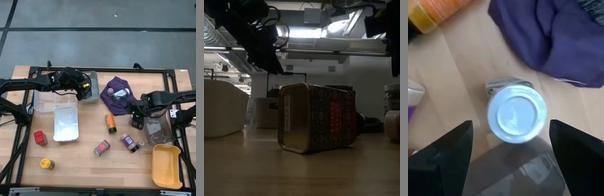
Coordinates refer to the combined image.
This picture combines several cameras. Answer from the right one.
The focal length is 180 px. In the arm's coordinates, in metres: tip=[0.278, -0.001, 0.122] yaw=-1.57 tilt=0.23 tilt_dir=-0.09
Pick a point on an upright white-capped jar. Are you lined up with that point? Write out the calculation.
Upright white-capped jar: at (516, 114)
Where the gripper would land: (508, 118)
Error right in the image ≈ 0.005 m
Error up in the image ≈ 0.003 m
Image right, in the arm's axes = (cos(yaw), sin(yaw)) = (cos(-1.57), sin(-1.57)) = (0.001, -1.000)
Image up, in the arm's axes = (-sin(yaw), cos(yaw)) = (1.000, 0.001)
Move = error right · image right + error up · image up = 0.005 · (0.001, -1.000) + 0.003 · (1.000, 0.001) = (0.003, -0.005) m
New position = tip + move = (0.278, -0.001) + (0.003, -0.005) = (0.281, -0.006) m
Distance to move = √(0.003² + (-0.005)²) = 0.006 m
Lined up (within 0.02 m)? 0.006 < 0.02, so yes
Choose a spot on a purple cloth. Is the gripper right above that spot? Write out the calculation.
Purple cloth: at (560, 37)
Where the gripper would land: (508, 118)
Error right in the image ≈ 0.068 m
Error up in the image ≈ 0.076 m
Image right, in the arm's axes = (cos(yaw), sin(yaw)) = (cos(-1.57), sin(-1.57)) = (0.001, -1.000)
Image up, in the arm's axes = (-sin(yaw), cos(yaw)) = (1.000, 0.001)
Move = error right · image right + error up · image up = 0.068 · (0.001, -1.000) + 0.076 · (1.000, 0.001) = (0.076, -0.068) m
New position = tip + move = (0.278, -0.001) + (0.076, -0.068) = (0.354, -0.069) m
Distance to move = √(0.076² + (-0.068)²) = 0.102 m
Lined up (within 0.02 m)? 0.102 ≥ 0.02, so no
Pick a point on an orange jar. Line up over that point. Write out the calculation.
Orange jar: at (427, 13)
Where the gripper would land: (508, 118)
Error right in the image ≈ -0.078 m
Error up in the image ≈ 0.094 m
Image right, in the arm's axes = (cos(yaw), sin(yaw)) = (cos(-1.57), sin(-1.57)) = (0.001, -1.000)
Image up, in the arm's axes = (-sin(yaw), cos(yaw)) = (1.000, 0.001)
Move = error right · image right + error up · image up = -0.078 · (0.001, -1.000) + 0.094 · (1.000, 0.001) = (0.094, 0.078) m
New position = tip + move = (0.278, -0.001) + (0.094, 0.078) = (0.372, 0.077) m
Distance to move = √(0.094² + 0.078²) = 0.122 m
Lined up before the move (within 0.02 m)? 0.122 ≥ 0.02, so no
